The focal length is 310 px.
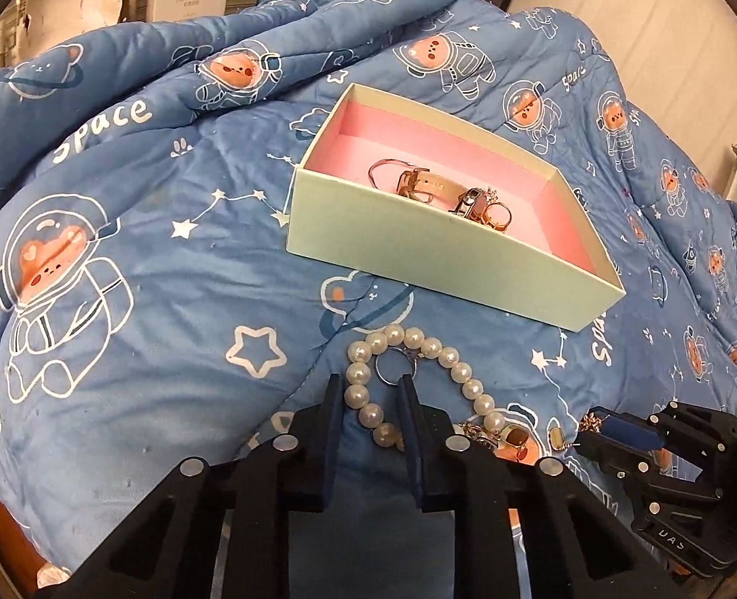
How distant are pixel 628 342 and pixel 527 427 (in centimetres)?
16.6

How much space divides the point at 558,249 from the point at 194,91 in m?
0.304

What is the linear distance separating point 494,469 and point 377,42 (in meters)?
0.367

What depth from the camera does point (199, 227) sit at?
0.134 m

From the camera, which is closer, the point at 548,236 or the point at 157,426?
the point at 157,426

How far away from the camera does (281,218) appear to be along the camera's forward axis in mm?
158

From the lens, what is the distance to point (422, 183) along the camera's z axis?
0.685 ft

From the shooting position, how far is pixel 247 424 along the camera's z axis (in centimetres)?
9.7

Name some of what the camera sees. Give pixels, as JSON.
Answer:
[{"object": "small metal ring", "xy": [392, 366]}]

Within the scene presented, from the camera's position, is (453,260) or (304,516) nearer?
(304,516)

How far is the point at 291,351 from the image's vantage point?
11.9 centimetres

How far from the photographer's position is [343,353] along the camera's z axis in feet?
0.418

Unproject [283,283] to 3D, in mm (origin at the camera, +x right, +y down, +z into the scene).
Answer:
(-38, -7, 135)

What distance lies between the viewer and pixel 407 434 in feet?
0.299

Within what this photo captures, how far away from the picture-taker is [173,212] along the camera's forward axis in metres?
0.132

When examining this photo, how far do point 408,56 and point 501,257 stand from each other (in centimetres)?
25.0

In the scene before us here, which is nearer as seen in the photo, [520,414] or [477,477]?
[477,477]

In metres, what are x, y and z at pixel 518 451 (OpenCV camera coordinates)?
(0.070, 0.071, 0.121)
